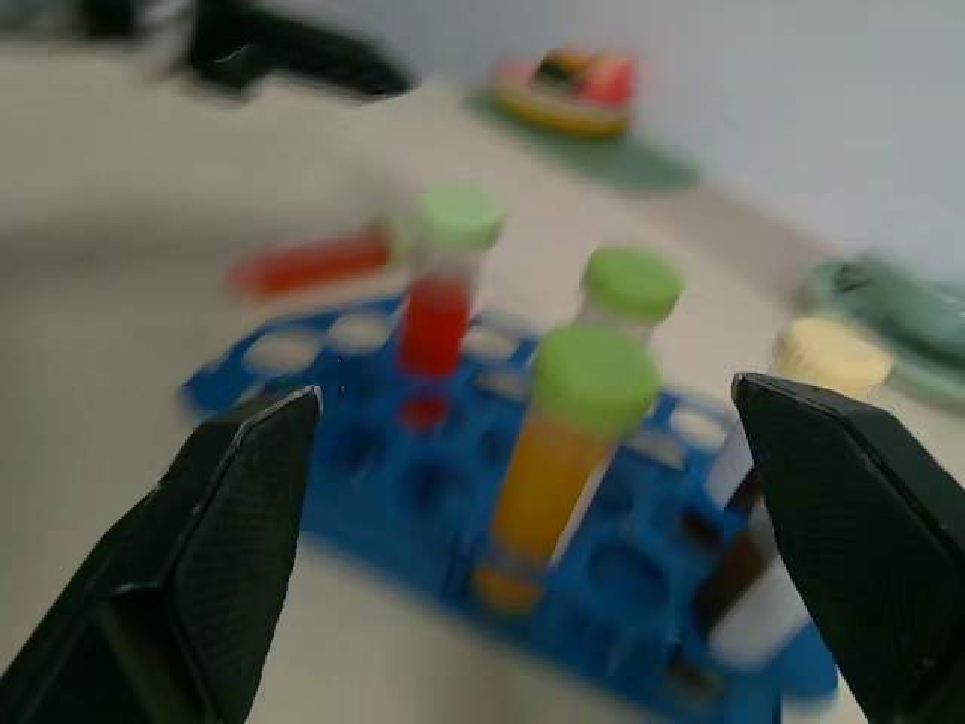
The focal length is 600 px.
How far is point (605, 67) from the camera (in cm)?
73.7
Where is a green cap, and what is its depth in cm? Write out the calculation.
Location: (594, 377)
Edge pixels: (537, 349), (650, 405)
Size in pixels = sqrt((650 - 537)^2 + (405 - 349)^2) = 126 px
Actual size: about 3.3 cm
Distance from the camera = focal length * actual size / size in pixels = 600 * 3.3 / 126 = 15.7 cm
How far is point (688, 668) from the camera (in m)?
0.19
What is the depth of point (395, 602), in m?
0.22
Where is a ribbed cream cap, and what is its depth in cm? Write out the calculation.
Location: (819, 353)
Edge pixels: (782, 341), (889, 373)
Size in pixels = sqrt((889 - 782)^2 + (373 - 341)^2) = 112 px
Actual size: about 3.4 cm
Distance from the camera = focal length * actual size / size in pixels = 600 * 3.4 / 112 = 18.2 cm
